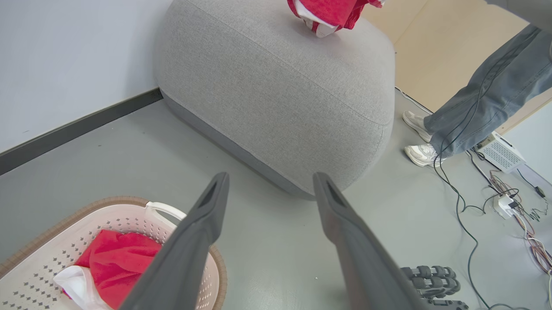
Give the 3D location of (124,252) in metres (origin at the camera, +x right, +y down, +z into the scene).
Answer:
(-0.205, 0.132, 0.284)

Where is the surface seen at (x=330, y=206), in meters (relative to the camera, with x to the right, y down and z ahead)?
(0.023, 0.022, 0.091)

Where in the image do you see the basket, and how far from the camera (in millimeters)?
[68,237], 258 millimeters

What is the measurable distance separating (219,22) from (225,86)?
11.8 cm

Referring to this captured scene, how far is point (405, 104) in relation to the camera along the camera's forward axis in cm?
161.0

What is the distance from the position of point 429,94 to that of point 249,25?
1831 mm

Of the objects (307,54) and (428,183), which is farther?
(428,183)

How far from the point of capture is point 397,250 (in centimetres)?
65.4

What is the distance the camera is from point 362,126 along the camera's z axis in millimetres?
394

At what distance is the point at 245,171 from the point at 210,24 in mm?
366

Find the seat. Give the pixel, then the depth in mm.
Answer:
[276, 84], 396 mm

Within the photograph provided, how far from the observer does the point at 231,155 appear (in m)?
0.616

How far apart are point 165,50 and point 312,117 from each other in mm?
347

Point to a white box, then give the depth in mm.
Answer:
[502, 152], 1528 mm

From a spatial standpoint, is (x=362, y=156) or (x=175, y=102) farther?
(x=175, y=102)

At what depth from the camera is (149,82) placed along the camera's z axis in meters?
0.568

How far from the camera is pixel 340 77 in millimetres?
397

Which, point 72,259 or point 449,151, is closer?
point 72,259

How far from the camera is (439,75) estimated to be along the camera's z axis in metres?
1.574

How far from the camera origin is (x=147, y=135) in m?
0.541
